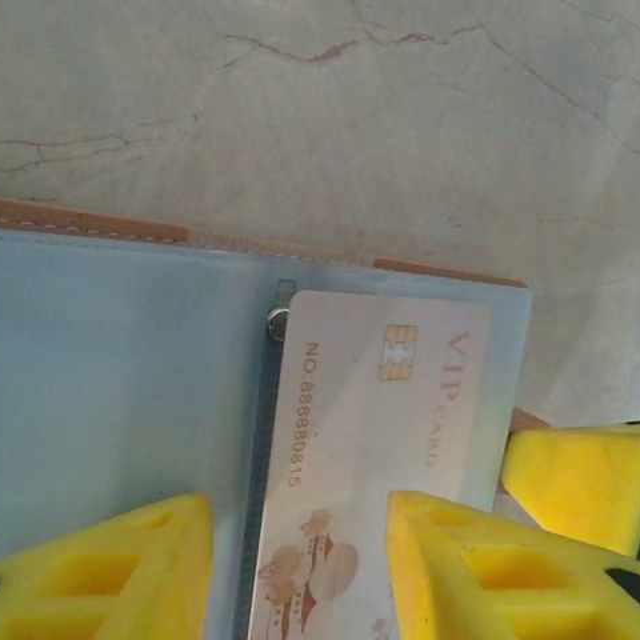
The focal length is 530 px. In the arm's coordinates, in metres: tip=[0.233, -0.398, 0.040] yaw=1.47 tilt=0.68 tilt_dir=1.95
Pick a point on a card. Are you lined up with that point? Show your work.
Card: at (379, 372)
Where the gripper would land if lowered straight down: (284, 509)
Offset right in the image ≈ 0.021 m
Offset up in the image ≈ 0.023 m
Image right, in the arm's axes = (cos(yaw), sin(yaw)) = (cos(1.47), sin(1.47)) = (0.101, 0.995)
Image up, in the arm's axes = (-sin(yaw), cos(yaw)) = (-0.995, 0.101)
Move = offset right × image right + offset up × image up = 0.021 × (0.101, 0.995) + 0.023 × (-0.995, 0.101) = (-0.021, 0.023) m
New position = tip + move = (0.233, -0.398) + (-0.021, 0.023) = (0.212, -0.375) m
Length of the move = √((-0.021)² + 0.023²) = 0.031 m
Lined up (within 0.02 m)? 0.031 ≥ 0.02, so no
